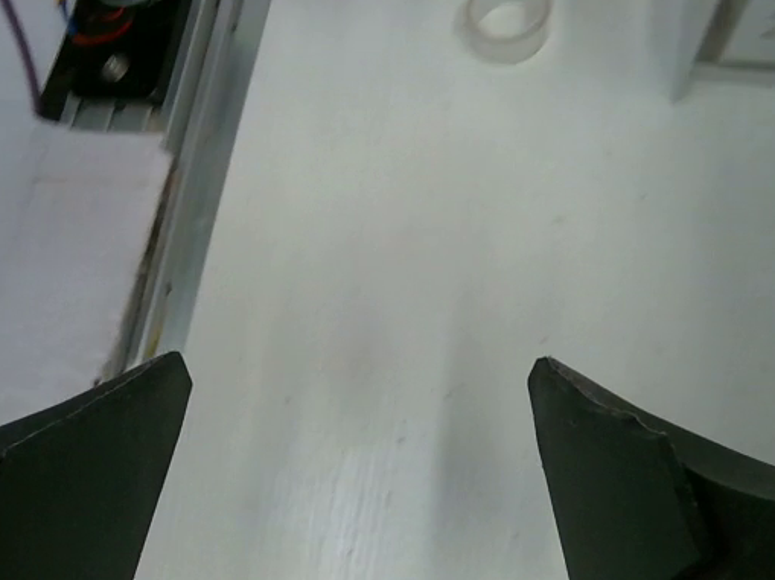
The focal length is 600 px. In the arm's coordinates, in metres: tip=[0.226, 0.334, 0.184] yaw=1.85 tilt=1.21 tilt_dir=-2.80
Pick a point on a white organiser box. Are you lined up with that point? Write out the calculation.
White organiser box: at (769, 8)
Going straight down, the gripper lands at: (426, 438)
Gap right in the image ~ 0.167 m
Gap up in the image ~ 0.182 m
Image right, in the arm's axes = (cos(yaw), sin(yaw)) = (cos(1.85), sin(1.85)) = (-0.276, 0.961)
Image up, in the arm's axes = (-sin(yaw), cos(yaw)) = (-0.961, -0.276)
Move = gap right * image right + gap up * image up = 0.167 * (-0.276, 0.961) + 0.182 * (-0.961, -0.276) = (-0.221, 0.110) m
New position = tip + move = (0.226, 0.334) + (-0.221, 0.110) = (0.005, 0.444) m
Length of the move = sqrt((-0.221)**2 + 0.110**2) = 0.247 m
Lined up (within 0.02 m)? 0.247 >= 0.02, so no
